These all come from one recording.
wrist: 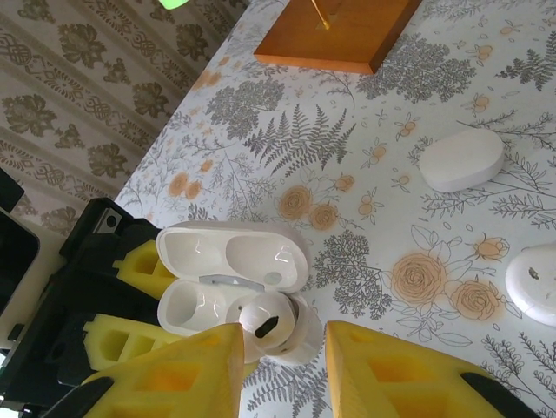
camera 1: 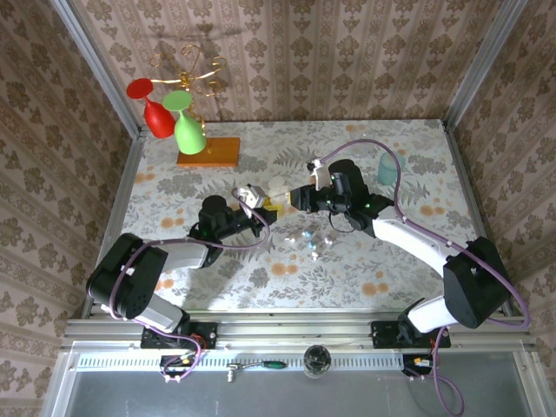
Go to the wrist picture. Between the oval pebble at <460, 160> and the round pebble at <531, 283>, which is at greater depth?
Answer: The oval pebble.
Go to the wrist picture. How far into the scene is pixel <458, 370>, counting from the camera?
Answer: 6.4cm.
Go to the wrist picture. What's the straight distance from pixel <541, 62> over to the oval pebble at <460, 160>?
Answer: 11.9cm.
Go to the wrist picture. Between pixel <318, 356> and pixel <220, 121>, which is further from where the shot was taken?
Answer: Pixel <220, 121>.
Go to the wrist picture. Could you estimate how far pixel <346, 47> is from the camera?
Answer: 39.7cm.
